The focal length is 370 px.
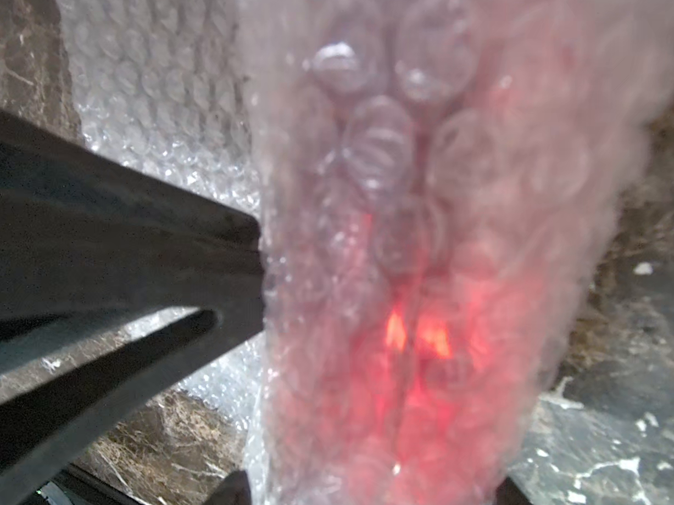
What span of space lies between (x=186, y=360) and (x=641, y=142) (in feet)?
0.347

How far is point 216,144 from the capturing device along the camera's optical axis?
0.436 feet

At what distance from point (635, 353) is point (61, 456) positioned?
129 mm

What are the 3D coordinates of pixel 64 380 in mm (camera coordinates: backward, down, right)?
(-76, 24, -53)

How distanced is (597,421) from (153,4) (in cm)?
18.0

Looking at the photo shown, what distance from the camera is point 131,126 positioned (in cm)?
15.0

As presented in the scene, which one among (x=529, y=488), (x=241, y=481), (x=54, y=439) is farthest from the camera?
(x=529, y=488)

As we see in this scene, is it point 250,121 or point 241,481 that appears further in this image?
point 250,121

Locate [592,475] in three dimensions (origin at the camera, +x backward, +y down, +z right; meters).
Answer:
(-0.104, 0.064, 0.079)

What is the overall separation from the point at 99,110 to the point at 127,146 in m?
0.017

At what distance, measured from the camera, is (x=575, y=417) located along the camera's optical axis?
0.101 metres

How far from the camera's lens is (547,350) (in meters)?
0.094

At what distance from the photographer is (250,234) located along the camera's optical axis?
0.094 meters

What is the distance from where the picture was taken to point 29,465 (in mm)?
65

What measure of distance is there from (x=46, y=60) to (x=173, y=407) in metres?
0.161

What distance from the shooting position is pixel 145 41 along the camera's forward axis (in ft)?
0.437

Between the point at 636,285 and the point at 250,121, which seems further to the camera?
the point at 250,121

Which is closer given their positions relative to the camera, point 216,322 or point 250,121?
point 216,322

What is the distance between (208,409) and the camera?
0.632ft

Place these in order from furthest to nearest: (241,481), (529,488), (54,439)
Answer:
(529,488), (241,481), (54,439)

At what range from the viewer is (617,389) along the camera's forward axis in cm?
9.3

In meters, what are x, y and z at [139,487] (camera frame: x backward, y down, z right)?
(-0.275, 0.163, -0.145)

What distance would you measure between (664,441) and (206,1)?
174 mm
